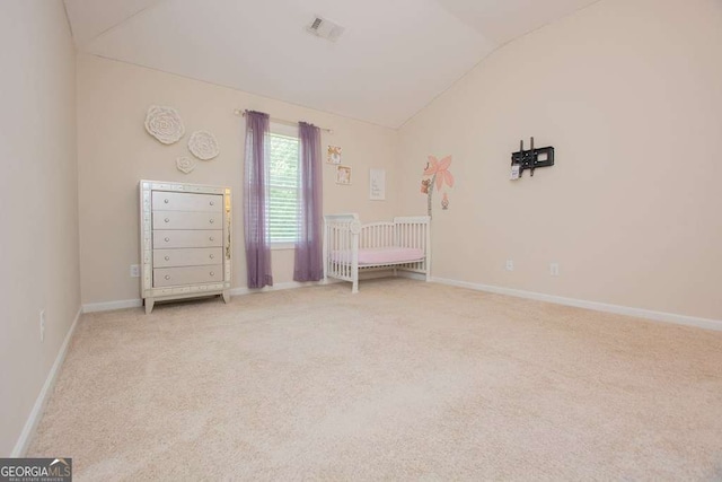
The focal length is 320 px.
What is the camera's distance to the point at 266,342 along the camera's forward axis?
1987 mm

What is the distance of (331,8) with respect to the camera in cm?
274

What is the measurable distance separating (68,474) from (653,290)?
11.4 feet

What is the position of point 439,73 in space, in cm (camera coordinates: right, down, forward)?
(92, -196, 376)

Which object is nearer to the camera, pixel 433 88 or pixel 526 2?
pixel 526 2

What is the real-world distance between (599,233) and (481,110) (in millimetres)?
1822

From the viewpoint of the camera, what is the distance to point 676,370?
159cm

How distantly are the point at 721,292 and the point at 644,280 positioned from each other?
403 millimetres

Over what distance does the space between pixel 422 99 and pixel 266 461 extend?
423 centimetres

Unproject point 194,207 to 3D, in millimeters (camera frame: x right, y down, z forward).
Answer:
(-1444, -294, 2779)

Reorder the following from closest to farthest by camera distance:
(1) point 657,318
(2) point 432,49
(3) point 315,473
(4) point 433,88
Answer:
(3) point 315,473 → (1) point 657,318 → (2) point 432,49 → (4) point 433,88

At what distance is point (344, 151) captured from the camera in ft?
13.8

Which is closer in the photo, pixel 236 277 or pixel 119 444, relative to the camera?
pixel 119 444

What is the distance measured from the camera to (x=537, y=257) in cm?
316

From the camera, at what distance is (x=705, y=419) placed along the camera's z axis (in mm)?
1181

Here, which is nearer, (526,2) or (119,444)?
(119,444)

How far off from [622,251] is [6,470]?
3567mm

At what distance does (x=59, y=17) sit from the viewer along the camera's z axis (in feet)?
6.50

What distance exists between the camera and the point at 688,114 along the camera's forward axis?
2.31m

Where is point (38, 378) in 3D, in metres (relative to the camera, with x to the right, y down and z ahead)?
(-1.22, 0.52, 1.22)

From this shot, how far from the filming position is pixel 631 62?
8.38ft

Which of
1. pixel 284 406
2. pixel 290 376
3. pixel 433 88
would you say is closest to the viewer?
pixel 284 406

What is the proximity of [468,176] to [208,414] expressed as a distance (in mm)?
3479
